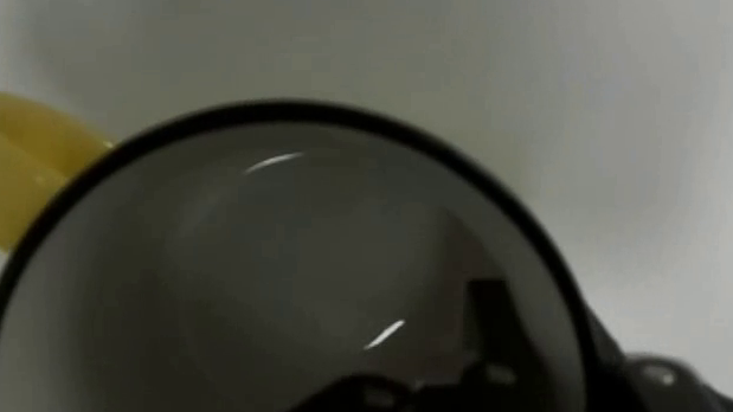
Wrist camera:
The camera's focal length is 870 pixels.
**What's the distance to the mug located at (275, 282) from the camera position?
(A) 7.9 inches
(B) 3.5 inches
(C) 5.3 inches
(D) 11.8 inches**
(A) 7.9 inches

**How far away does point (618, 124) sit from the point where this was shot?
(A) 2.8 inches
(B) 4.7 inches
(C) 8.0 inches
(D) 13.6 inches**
(C) 8.0 inches

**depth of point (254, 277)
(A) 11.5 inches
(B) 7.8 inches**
(B) 7.8 inches

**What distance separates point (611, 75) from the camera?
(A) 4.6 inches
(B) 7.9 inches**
(B) 7.9 inches

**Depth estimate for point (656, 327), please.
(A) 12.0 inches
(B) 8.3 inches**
(B) 8.3 inches

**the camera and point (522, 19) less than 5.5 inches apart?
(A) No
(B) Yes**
(A) No

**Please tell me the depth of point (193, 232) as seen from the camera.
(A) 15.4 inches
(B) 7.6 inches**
(B) 7.6 inches

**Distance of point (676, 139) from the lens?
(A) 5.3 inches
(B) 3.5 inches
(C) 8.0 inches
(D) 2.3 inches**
(C) 8.0 inches

